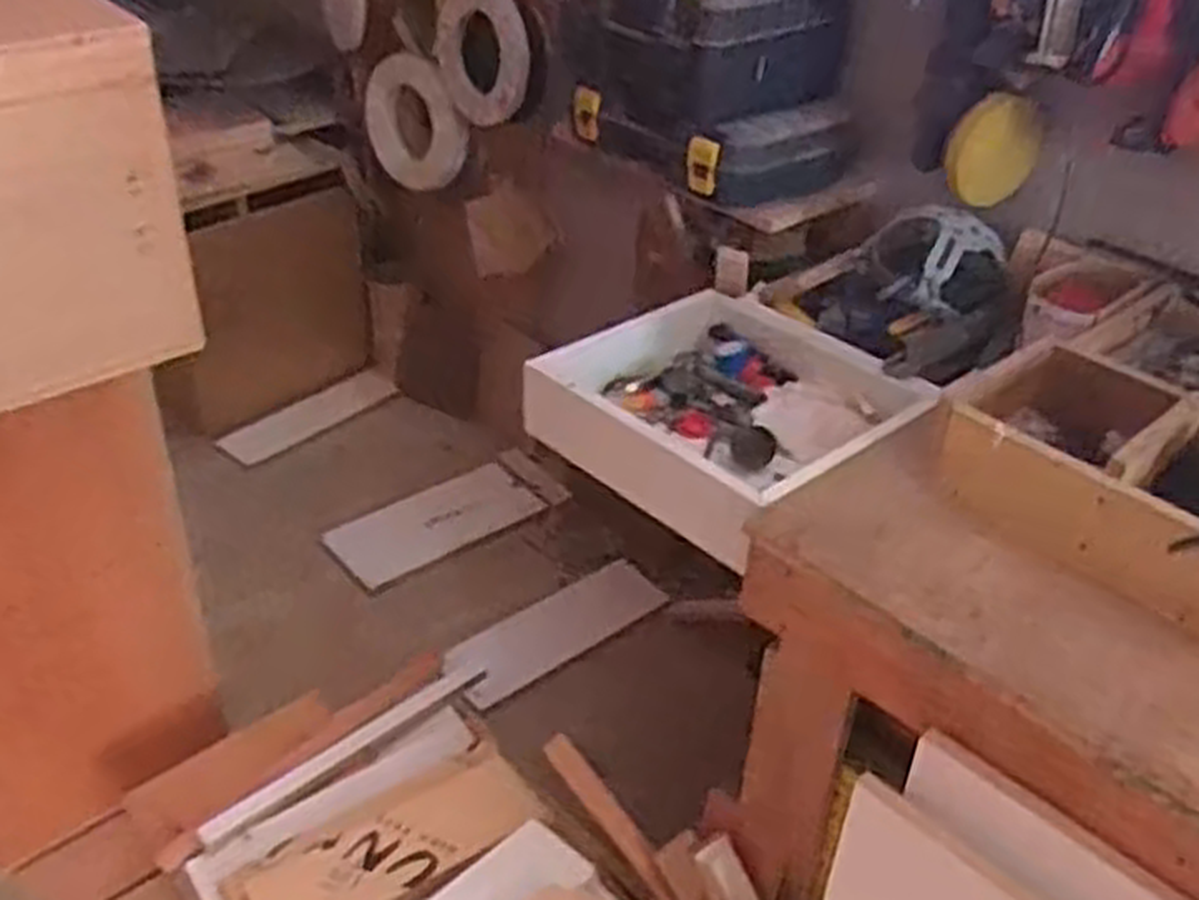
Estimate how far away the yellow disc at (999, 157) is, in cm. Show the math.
Opposite edges: (992, 93), (991, 208)
Actual size ≈ 15.2 cm
Size in pixels = √((992 − 991)² + (208 − 93)²) = 115 px
Focal length ≈ 1110 px
Distance from the camera = focal length × actual size ÷ size in pixels = 1110 × 15.2 ÷ 115 = 146.7 cm
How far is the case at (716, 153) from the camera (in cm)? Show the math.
Opposite edges: (571, 128), (855, 147)
Actual size ≈ 43.6 cm
Size in pixels = √((855 − 571)² + (147 − 128)²) = 285 px
Distance from the camera = focal length × actual size ÷ size in pixels = 1110 × 43.6 ÷ 285 = 169.8 cm
